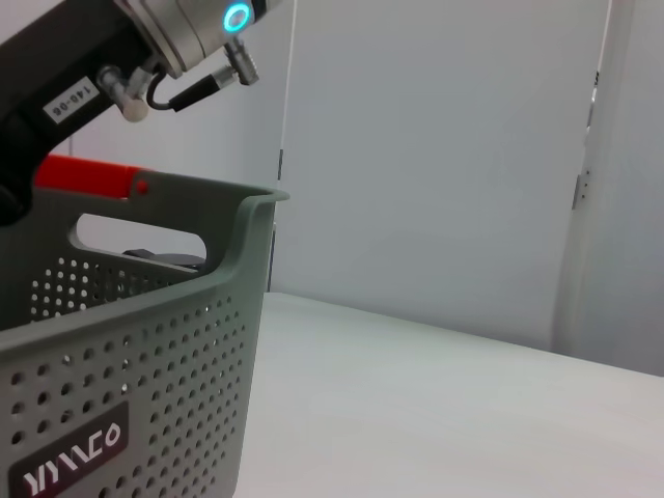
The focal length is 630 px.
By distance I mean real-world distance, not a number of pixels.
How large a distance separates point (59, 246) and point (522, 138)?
1.853ft

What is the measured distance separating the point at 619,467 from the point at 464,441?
119mm

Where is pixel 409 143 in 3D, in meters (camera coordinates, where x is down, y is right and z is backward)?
(-0.145, 0.111, -0.834)

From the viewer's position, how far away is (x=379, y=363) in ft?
2.177

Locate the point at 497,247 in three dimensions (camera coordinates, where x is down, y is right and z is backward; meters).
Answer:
(-0.008, 0.221, -0.815)

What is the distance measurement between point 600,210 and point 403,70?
0.302 m

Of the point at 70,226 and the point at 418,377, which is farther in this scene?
the point at 418,377

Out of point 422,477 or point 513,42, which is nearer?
point 422,477

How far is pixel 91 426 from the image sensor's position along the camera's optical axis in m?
0.239

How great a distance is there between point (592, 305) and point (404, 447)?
1.363 ft

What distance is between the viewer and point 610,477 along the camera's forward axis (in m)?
0.477

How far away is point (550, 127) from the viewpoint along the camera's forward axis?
0.778 m

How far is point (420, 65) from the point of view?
32.18 inches

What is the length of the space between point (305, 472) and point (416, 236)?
0.466 meters

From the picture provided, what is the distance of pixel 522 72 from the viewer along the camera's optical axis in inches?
30.69

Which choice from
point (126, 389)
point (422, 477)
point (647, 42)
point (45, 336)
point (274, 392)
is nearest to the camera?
point (45, 336)

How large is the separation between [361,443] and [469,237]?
409 millimetres

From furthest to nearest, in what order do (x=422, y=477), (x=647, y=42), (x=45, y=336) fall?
(x=647, y=42), (x=422, y=477), (x=45, y=336)

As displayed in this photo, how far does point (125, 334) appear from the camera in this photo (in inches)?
9.72

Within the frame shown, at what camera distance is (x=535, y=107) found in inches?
30.71

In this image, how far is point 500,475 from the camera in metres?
0.462

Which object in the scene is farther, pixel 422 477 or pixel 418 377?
pixel 418 377

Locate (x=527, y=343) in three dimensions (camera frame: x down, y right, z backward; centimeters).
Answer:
(11.7, 26.0, -81.7)
